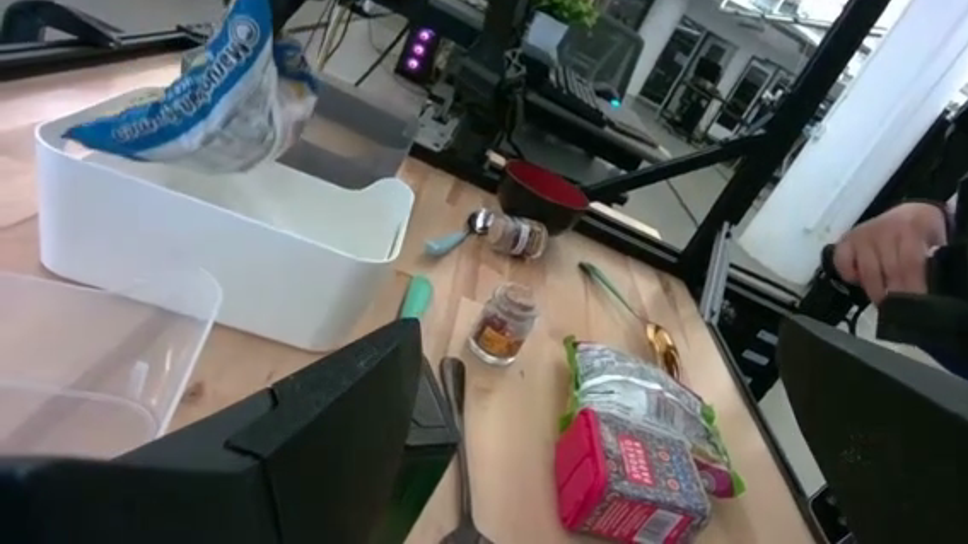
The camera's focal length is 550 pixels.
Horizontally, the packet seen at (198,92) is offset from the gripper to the left.
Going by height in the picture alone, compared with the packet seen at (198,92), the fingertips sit lower.
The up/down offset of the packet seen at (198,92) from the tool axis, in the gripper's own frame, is 3.1 centimeters up.
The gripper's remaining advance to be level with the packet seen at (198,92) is 20.6 centimeters.
